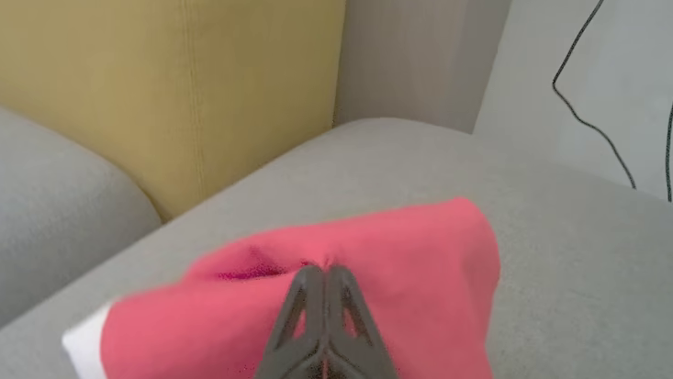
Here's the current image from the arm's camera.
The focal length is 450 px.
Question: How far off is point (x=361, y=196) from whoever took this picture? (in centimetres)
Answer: 45.4 centimeters.

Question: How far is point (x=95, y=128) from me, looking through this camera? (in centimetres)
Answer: 59.3 centimeters.

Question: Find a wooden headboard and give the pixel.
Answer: Can't see any wooden headboard.

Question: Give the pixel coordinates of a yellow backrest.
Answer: (x=100, y=28)

